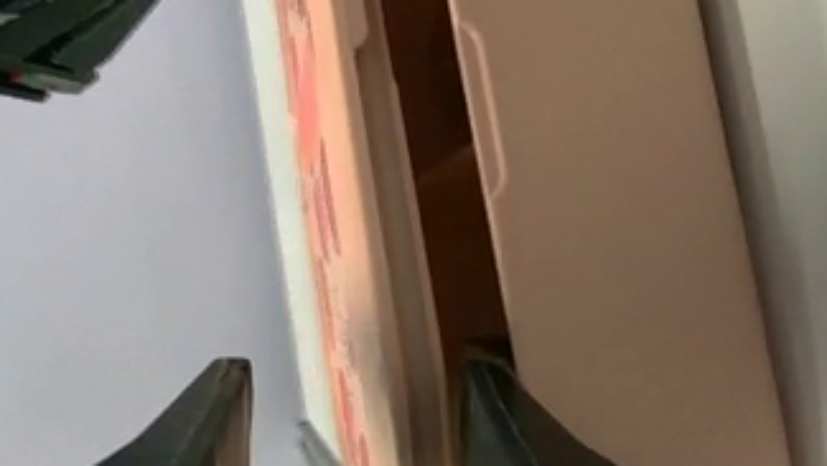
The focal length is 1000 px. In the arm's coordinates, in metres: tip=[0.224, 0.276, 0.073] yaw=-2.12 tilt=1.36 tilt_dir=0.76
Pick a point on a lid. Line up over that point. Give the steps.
Lid: at (377, 322)
Spot straight below the gripper: (396, 379)
Gap right in the image: about -0.006 m
Gap up in the image: about 0.007 m
Image right, in the arm's axes = (cos(yaw), sin(yaw)) = (cos(-2.12), sin(-2.12)) = (-0.522, -0.853)
Image up, in the arm's axes = (-sin(yaw), cos(yaw)) = (0.853, -0.522)
Move = gap right * image right + gap up * image up = -0.006 * (-0.522, -0.853) + 0.007 * (0.853, -0.522) = (0.009, 0.001) m
Goal = tip + move = (0.224, 0.276) + (0.009, 0.001) = (0.233, 0.277) m
Length of the move = sqrt(0.009^2 + 0.001^2) = 0.009 m
Lined up to begin with (within 0.02 m)? 0.009 < 0.02, so yes
